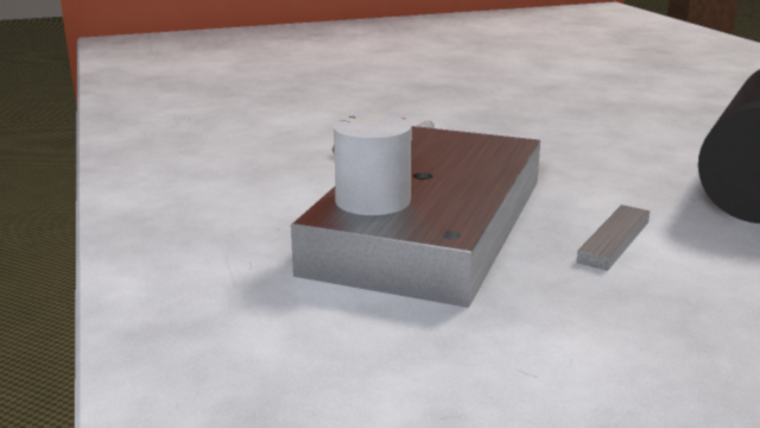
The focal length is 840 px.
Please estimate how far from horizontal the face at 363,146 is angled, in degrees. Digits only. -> 90
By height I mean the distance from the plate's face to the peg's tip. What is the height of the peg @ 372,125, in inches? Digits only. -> 1.4
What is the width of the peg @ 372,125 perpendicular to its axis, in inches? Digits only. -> 1.3
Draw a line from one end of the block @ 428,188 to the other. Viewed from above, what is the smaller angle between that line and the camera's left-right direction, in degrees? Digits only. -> 69
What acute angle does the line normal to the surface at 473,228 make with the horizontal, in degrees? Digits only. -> 90
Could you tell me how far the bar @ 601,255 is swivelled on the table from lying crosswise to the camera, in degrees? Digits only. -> 57
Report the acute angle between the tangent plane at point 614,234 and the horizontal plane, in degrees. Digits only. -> 0
